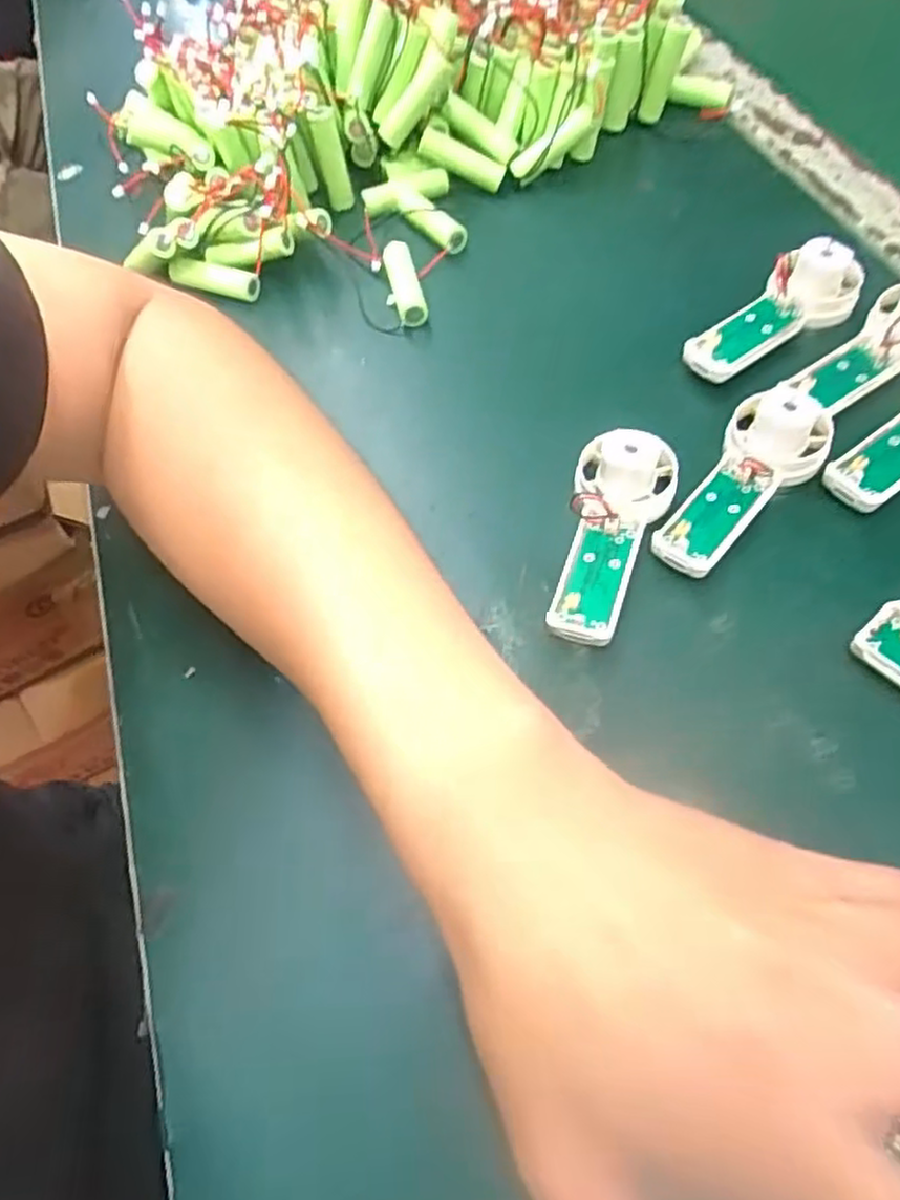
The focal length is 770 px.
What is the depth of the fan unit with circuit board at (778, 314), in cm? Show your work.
Edge pixels: (682, 360), (860, 263)
Real span ≈ 9.2 cm
Span in the image = sqrt((860 - 682)^2 + (360 - 263)^2) = 203 px
Depth = focal length * real span / span in the image = 770 * 9.2 / 203 = 34.9 cm
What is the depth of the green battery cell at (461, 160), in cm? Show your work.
Edge pixels: (420, 138), (502, 183)
Real span ≈ 5.2 cm
Span in the image = sqrt((502 - 420)^2 + (183 - 138)^2) = 94 px
Depth = focal length * real span / span in the image = 770 * 5.2 / 94 = 42.6 cm
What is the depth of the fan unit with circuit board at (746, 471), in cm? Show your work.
Edge pixels: (806, 393), (684, 575)
Real span ≈ 8.6 cm
Span in the image = sqrt((806 - 684)^2 + (575 - 393)^2) = 219 px
Depth = focal length * real span / span in the image = 770 * 8.6 / 219 = 30.2 cm
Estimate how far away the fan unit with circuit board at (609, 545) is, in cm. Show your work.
Edge pixels: (636, 429), (592, 647)
Real span ≈ 8.5 cm
Span in the image = sqrt((636 - 592)^2 + (647 - 429)^2) = 222 px
Depth = focal length * real span / span in the image = 770 * 8.5 / 222 = 29.5 cm
